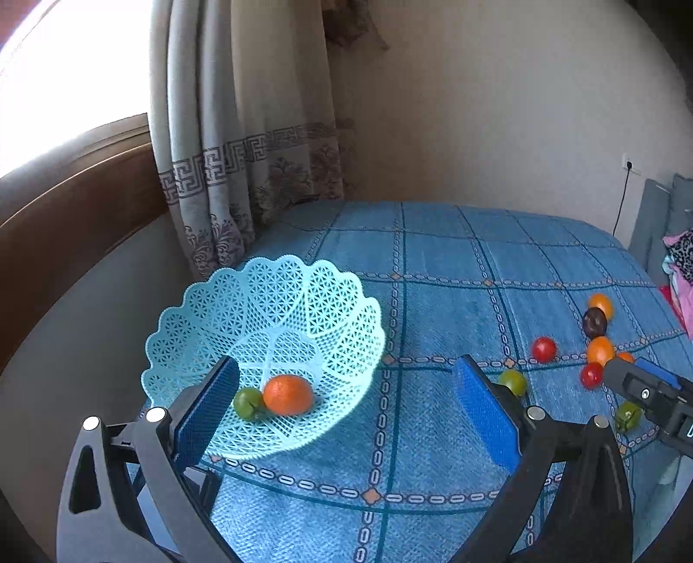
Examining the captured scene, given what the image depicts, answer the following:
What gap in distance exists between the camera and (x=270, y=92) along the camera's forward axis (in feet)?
1.428

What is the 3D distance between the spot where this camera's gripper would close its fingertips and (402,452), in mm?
109

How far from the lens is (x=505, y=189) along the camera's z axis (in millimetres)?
1010

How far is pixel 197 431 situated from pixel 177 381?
16.7 cm

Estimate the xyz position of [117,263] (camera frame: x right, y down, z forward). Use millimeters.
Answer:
(-296, -27, 255)

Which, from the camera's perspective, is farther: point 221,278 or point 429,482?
point 221,278

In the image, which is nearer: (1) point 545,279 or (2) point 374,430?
(2) point 374,430

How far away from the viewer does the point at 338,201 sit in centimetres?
58.5

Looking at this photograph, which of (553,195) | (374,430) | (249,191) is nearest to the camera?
(374,430)

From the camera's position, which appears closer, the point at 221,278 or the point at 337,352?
the point at 337,352

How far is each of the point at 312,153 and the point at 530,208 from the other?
3.397ft

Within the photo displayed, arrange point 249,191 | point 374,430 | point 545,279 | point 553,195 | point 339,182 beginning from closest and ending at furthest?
point 374,430 < point 545,279 < point 249,191 < point 339,182 < point 553,195

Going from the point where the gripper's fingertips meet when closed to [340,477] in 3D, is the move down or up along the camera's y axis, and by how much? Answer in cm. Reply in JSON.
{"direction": "down", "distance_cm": 10.5}

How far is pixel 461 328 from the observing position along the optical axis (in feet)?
0.871

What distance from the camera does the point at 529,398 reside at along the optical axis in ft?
0.614

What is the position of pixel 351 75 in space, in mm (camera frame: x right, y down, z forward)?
(30, -875, 870)

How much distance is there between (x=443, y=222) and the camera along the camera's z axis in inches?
18.16

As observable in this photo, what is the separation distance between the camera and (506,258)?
1.174 ft

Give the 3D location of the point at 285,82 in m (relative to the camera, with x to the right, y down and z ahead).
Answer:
(-0.129, -0.445, 0.456)

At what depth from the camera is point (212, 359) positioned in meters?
0.240

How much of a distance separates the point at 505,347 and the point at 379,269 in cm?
19.0

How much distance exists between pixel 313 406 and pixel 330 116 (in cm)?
75.9

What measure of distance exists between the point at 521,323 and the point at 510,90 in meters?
1.118

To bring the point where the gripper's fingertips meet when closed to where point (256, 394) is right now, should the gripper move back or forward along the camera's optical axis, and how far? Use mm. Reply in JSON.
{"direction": "forward", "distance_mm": 58}

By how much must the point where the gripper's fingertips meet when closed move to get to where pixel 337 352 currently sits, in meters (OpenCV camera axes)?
(-0.006, 0.028, 0.110)

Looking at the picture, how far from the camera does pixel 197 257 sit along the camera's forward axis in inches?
12.69

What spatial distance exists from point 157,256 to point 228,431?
28.4 centimetres
